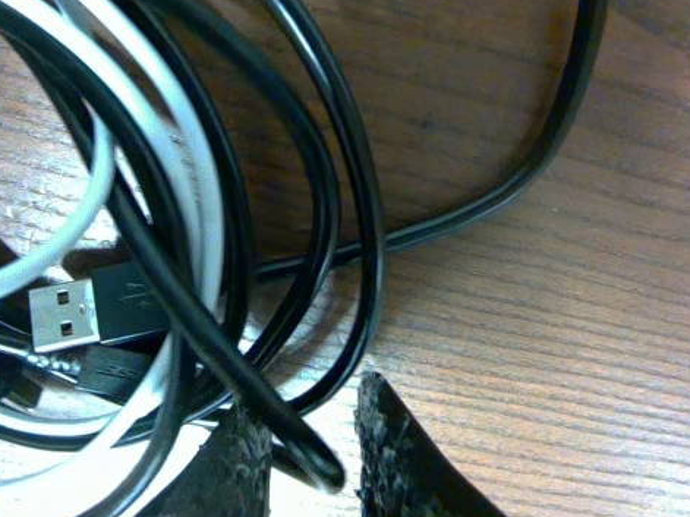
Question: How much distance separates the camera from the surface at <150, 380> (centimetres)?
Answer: 9.1

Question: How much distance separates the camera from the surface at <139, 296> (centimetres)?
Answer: 8.9

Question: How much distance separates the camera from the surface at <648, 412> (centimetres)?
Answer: 12.6

